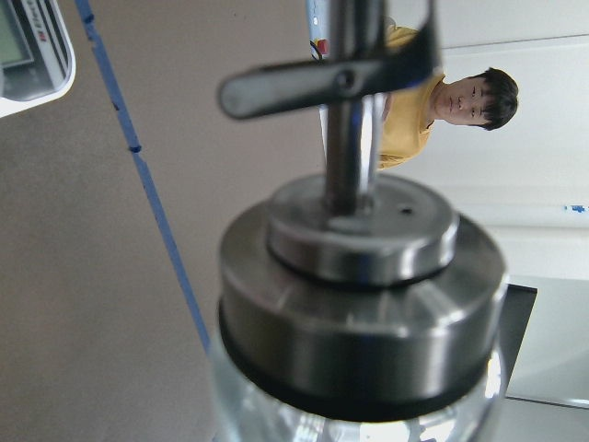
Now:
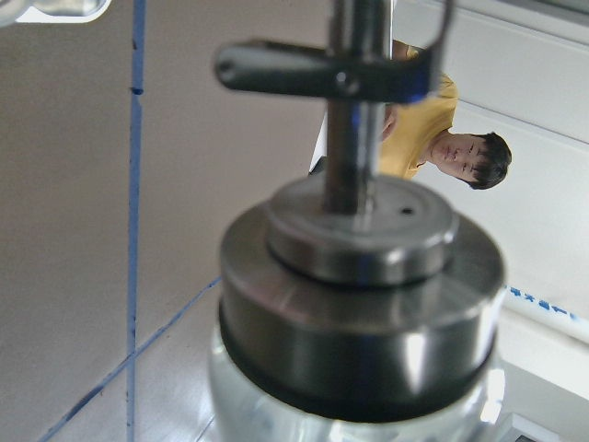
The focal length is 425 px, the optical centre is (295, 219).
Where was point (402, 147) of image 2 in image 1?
[405, 116]
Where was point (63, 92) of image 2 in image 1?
[68, 174]
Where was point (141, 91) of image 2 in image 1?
[139, 148]
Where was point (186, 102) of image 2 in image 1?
[185, 144]
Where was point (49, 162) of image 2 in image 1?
[81, 245]
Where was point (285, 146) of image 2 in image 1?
[295, 154]
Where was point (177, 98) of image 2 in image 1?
[175, 143]
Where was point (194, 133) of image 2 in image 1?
[205, 171]
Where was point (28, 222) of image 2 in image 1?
[84, 309]
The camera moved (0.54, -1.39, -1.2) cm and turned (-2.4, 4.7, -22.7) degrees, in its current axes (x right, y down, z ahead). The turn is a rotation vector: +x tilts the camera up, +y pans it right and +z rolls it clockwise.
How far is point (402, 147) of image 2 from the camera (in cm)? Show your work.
In image 1: (405, 116)
Lens distortion: small
Corrected for the turn = (405, 116) rotated by (2.4, -4.7, 22.7) degrees = (404, 143)
Disparity in y = 143 - 147 = -4 px, too small to triangulate
Depth by eye ≈ 161.3 cm
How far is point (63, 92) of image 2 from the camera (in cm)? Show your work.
In image 1: (68, 174)
Lens distortion: small
Corrected for the turn = (68, 174) rotated by (2.4, -4.7, 22.7) degrees = (61, 58)
Disparity in y = 58 - 92 = -34 px
Pixels from centre = 58 - 219 = -161 px
Depth = (focal length · move down - pixels from centre · move ahead) / disparity = (425 · (-1.39) - (-161) · (-1.2)) / (-34) = (-590.75 - 193.2) / (-34) = -783.95 / (-34) = 23.1 cm
